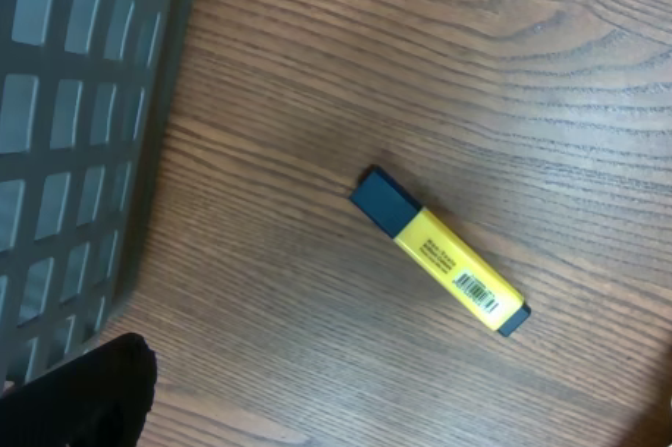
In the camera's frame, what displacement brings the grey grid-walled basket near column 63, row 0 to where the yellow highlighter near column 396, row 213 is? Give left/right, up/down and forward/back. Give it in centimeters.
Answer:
right: 10.7 cm, down: 7.4 cm, forward: 9.6 cm
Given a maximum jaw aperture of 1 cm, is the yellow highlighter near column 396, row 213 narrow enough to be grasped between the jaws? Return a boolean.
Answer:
false
